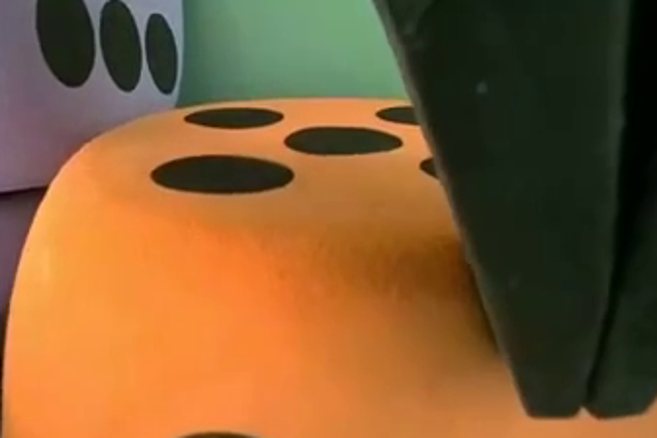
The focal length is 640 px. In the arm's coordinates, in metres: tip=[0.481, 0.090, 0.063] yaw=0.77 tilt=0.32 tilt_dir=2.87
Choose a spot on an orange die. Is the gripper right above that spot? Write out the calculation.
Orange die: at (284, 317)
Going straight down, the gripper lands at: (327, 294)
Offset right in the image ≈ -0.001 m
Offset up in the image ≈ 0.009 m, after correcting for the viewing angle (in raw pixels, the point is below the landing spot)
Image right, in the arm's axes = (cos(yaw), sin(yaw)) = (cos(0.77), sin(0.77)) = (0.718, 0.696)
Image up, in the arm's axes = (-sin(yaw), cos(yaw)) = (-0.696, 0.718)
Move = offset right × image right + offset up × image up = -0.001 × (0.718, 0.696) + 0.009 × (-0.696, 0.718) = (-0.007, 0.006) m
New position = tip + move = (0.481, 0.090) + (-0.007, 0.006) = (0.474, 0.096) m
Length of the move = √((-0.007)² + 0.006²) = 0.009 m
Lined up (within 0.02 m)? 0.009 < 0.02, so yes
